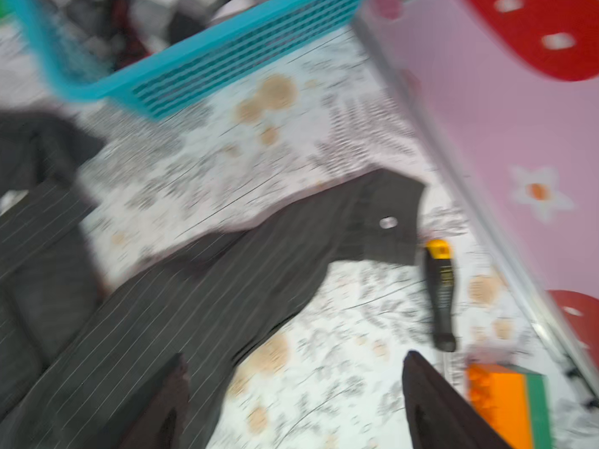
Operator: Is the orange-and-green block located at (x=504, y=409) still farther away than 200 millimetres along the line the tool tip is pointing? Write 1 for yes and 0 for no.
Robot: 0
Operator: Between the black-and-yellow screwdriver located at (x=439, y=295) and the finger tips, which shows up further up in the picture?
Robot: The black-and-yellow screwdriver located at (x=439, y=295) is further up in the picture.
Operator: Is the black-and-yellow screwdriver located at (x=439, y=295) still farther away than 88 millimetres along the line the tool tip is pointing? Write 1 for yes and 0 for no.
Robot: 1
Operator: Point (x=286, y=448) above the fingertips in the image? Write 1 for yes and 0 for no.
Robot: 0.
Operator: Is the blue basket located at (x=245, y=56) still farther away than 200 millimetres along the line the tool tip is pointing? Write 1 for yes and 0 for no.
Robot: 1
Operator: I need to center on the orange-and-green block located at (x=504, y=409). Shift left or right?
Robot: I'd say right.
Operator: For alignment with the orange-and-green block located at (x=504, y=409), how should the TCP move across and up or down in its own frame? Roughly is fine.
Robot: To center the orange-and-green block located at (x=504, y=409) on the tool axis, the gripper moves 0.18 metres to the right and 0.16 metres down.
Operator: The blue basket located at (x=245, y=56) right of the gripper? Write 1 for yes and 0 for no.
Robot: 0
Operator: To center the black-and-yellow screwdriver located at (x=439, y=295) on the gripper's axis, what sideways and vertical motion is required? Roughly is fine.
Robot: You'd move 0.14 metres to the right and 0.10 metres down.
